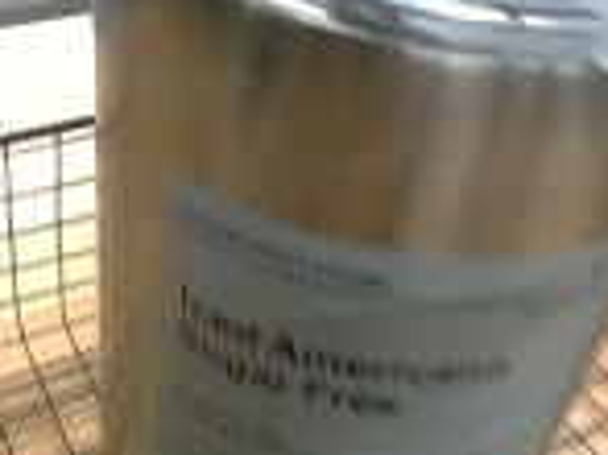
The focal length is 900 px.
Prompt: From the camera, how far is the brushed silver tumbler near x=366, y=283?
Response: That's 10.8 cm.

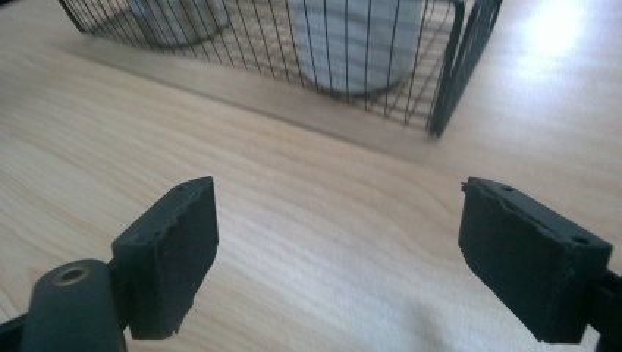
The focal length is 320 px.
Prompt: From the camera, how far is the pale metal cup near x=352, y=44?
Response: That's 19.0 cm.

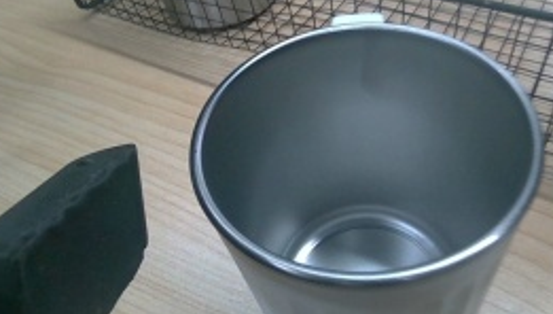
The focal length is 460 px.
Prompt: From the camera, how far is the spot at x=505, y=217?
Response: That's 9.3 cm.

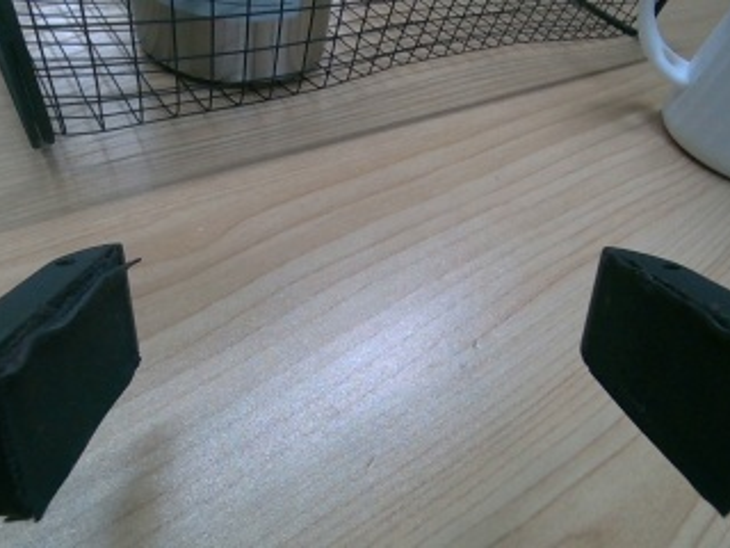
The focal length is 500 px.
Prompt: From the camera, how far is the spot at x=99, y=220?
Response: That's 15.3 cm.

